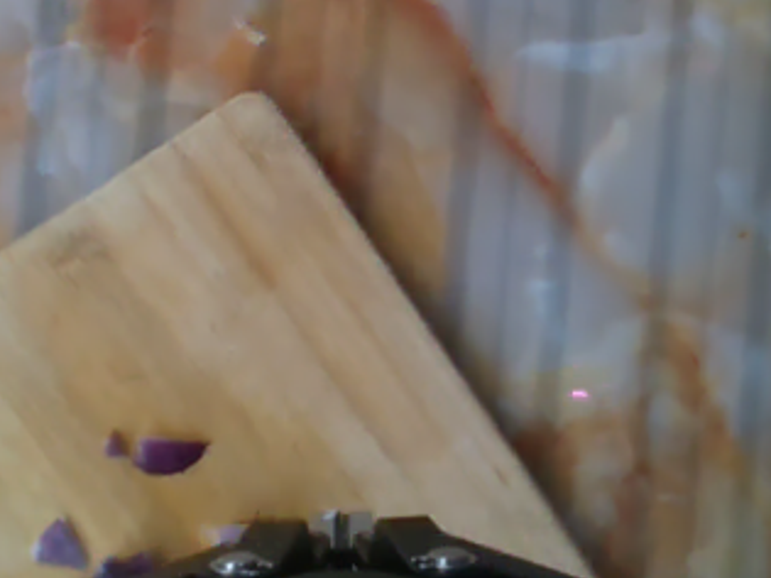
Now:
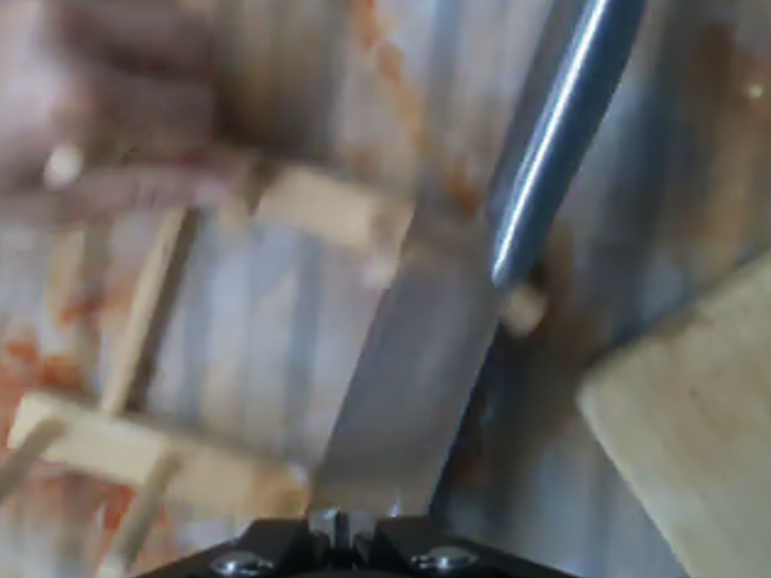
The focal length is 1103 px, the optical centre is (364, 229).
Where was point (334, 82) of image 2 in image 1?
out of view
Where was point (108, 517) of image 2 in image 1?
out of view
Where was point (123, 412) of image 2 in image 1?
out of view
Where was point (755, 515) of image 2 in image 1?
out of view
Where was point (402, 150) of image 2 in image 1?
out of view
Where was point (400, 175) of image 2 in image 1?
out of view
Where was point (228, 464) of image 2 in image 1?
out of view
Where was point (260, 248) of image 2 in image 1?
out of view
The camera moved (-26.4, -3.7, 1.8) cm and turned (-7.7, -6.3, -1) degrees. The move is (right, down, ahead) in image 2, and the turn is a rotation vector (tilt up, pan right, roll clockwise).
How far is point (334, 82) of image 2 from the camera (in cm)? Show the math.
Same point in image 1: out of view, so can't triangulate
Depth: about 39.9 cm
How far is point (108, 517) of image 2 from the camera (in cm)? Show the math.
Same point in image 1: out of view, so can't triangulate
Depth: about 42.3 cm
